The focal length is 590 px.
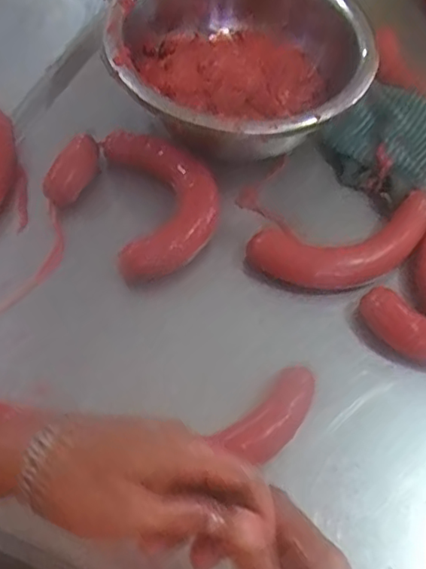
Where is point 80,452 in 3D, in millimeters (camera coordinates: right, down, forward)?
(-65, 83, 286)

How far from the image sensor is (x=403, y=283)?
596mm

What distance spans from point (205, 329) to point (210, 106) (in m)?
0.249

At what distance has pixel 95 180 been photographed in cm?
62.7

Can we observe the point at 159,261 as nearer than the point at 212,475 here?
No

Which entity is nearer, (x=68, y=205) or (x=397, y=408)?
(x=397, y=408)

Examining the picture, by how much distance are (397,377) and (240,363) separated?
0.485 feet

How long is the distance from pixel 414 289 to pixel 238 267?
18.1 centimetres

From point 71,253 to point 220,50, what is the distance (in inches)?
11.66

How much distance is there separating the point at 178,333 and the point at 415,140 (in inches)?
13.57

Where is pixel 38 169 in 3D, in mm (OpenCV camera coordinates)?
(-201, -132, 674)

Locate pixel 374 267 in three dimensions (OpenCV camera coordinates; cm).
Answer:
(16.2, -1.7, 59.2)

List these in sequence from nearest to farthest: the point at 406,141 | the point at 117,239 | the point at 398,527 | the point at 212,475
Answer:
1. the point at 212,475
2. the point at 398,527
3. the point at 117,239
4. the point at 406,141

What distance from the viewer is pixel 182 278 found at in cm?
57.9

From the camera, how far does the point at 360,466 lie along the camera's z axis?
19.87 inches

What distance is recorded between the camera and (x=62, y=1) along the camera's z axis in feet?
2.621

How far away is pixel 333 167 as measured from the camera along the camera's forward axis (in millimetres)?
660

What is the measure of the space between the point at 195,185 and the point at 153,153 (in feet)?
0.196

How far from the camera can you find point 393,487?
1.625 ft

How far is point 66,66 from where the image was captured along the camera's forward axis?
2.354ft

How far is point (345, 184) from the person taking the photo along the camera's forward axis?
65.7 centimetres

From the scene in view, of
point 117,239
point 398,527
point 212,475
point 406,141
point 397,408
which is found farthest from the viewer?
point 406,141

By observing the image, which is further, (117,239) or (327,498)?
(117,239)
